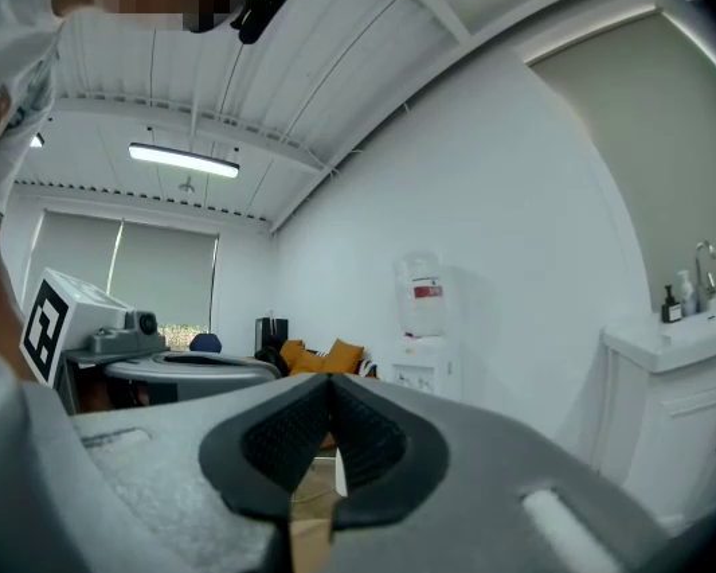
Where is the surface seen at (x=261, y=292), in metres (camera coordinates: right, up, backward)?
(-1.739, -0.127, -3.402)

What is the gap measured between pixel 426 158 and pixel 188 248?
12.144ft

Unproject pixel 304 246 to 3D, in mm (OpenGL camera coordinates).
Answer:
(-751, 557, -2737)

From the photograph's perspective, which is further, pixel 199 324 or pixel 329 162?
pixel 199 324

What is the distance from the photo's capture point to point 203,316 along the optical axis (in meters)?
2.777

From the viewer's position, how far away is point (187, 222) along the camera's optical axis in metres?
2.687

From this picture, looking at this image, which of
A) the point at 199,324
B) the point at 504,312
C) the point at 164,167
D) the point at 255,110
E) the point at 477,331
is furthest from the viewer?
the point at 199,324

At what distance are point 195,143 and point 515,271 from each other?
3.123 meters

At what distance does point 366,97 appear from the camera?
1472 millimetres

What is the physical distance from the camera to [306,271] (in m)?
2.627

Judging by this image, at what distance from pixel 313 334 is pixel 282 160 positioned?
81.30 inches

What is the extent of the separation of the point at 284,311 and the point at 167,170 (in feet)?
9.015

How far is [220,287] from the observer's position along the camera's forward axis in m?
2.961

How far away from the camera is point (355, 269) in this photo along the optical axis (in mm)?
1892

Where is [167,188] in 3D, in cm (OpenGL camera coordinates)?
(-288.1, 146.8, -208.3)

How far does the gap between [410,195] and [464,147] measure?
0.518 meters

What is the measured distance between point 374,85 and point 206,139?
1879 millimetres

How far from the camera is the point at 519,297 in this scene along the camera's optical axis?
0.913m

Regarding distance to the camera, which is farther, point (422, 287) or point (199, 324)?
point (199, 324)

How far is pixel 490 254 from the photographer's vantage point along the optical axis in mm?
1034

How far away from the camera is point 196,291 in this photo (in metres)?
2.749

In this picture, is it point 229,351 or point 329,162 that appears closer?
point 329,162

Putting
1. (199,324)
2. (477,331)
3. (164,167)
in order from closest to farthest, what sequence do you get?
(477,331) → (164,167) → (199,324)
